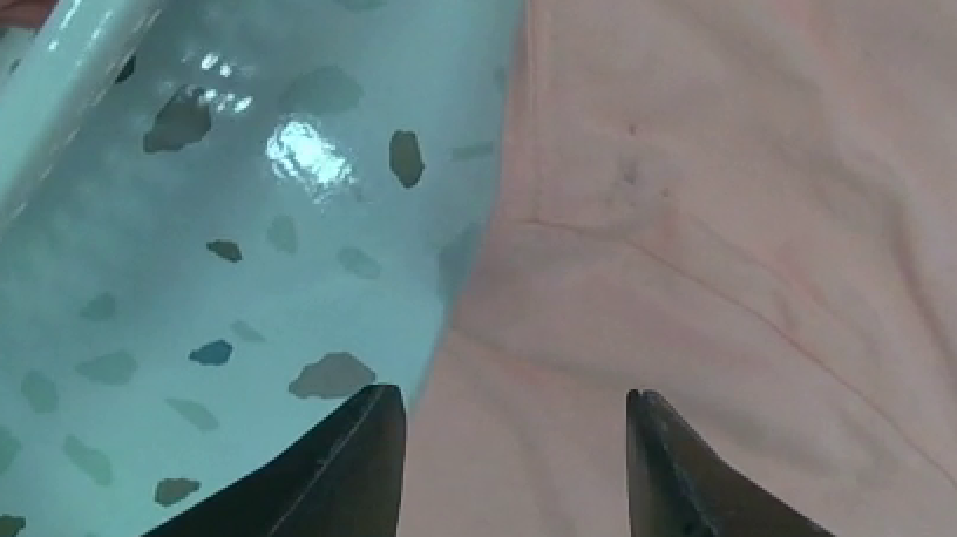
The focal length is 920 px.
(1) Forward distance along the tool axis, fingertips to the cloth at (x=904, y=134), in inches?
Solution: 3.7 in
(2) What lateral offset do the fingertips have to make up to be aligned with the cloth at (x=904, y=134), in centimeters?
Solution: right by 9.4 cm
